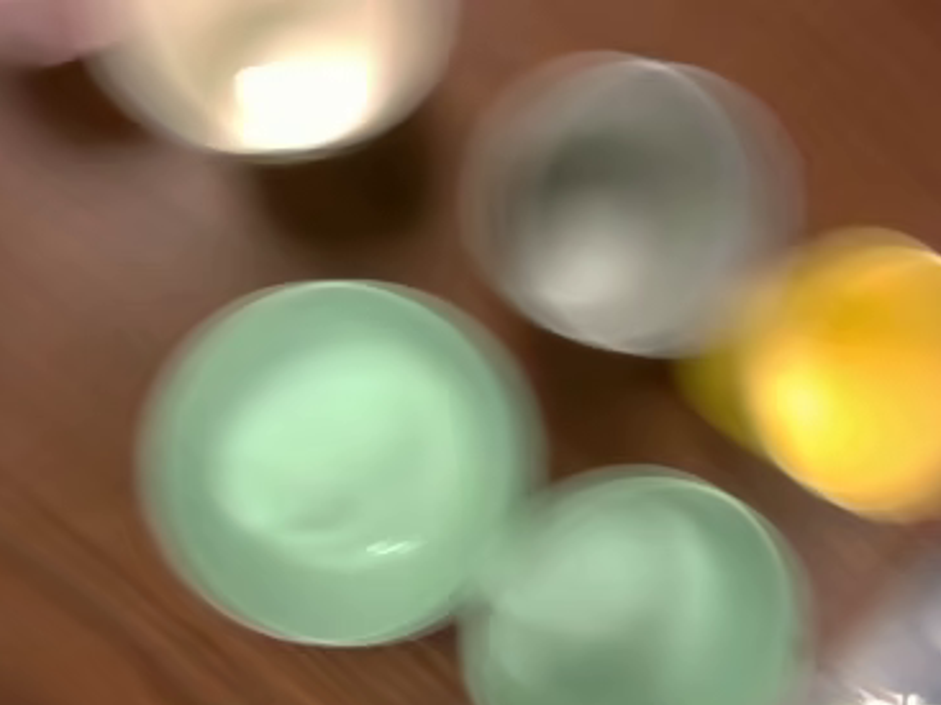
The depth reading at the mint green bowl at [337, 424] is 311 millimetres.
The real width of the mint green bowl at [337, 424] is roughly 137 millimetres.
